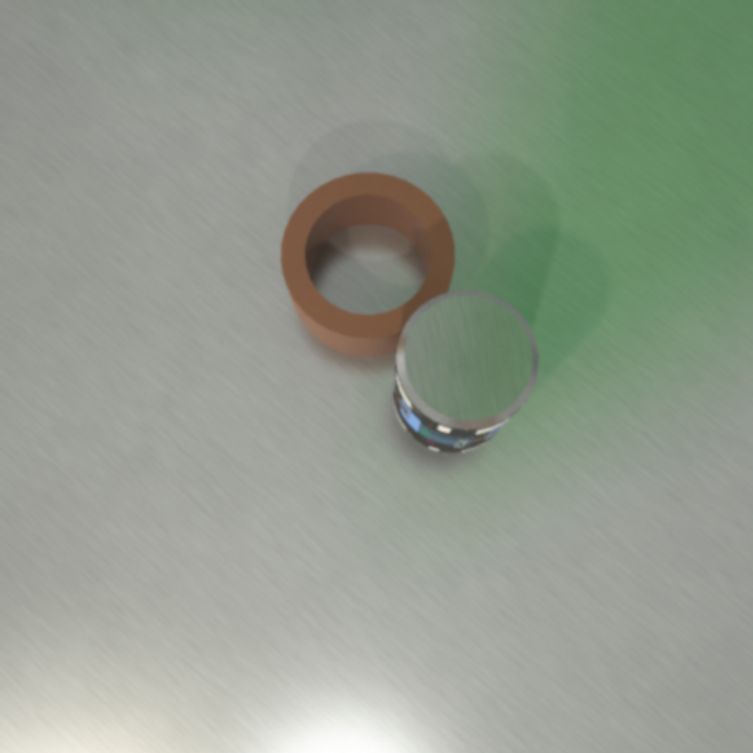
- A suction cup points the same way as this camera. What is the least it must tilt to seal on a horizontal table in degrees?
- approx. 12 degrees
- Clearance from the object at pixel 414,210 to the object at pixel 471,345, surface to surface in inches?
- approx. 0.2 inches
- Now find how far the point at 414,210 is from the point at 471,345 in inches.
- approx. 4.7 inches
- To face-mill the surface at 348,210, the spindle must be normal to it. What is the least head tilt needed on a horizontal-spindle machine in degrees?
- approx. 0 degrees
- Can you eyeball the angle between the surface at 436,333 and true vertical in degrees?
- approx. 90 degrees
